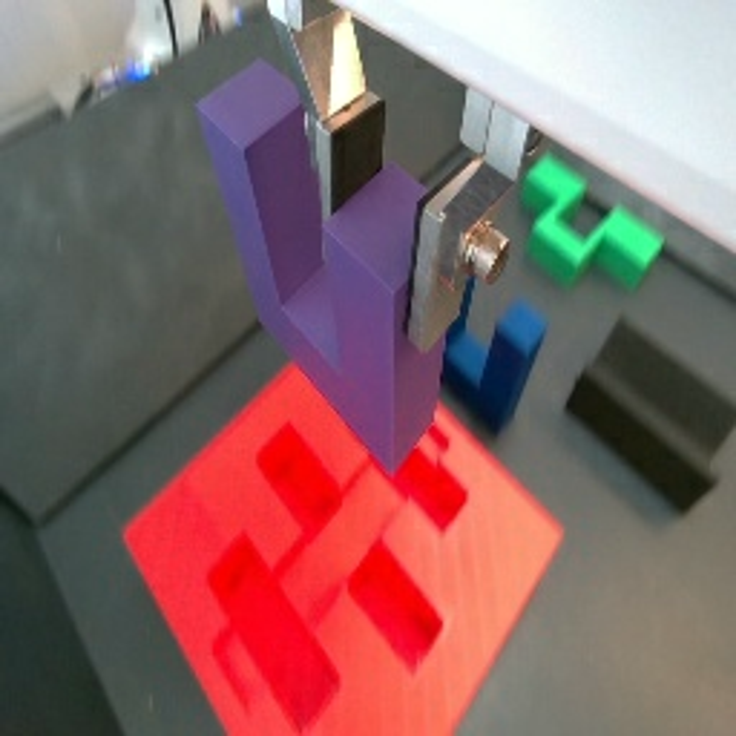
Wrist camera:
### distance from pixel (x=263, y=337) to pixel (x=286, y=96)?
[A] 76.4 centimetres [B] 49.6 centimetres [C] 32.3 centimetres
C

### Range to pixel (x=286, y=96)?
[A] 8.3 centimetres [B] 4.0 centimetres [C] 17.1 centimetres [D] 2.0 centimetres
C

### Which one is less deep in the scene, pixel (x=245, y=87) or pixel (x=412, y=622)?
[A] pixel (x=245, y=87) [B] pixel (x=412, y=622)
A

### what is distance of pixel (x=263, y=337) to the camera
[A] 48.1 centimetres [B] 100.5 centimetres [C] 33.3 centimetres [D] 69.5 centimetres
A

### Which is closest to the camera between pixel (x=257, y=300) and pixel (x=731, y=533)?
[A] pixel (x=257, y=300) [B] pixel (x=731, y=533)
A

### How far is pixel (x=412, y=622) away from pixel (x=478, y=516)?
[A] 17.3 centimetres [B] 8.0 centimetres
B

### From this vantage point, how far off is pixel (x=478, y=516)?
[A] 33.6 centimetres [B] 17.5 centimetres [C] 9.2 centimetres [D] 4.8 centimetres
A

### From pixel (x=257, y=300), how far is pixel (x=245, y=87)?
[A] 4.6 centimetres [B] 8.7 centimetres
B

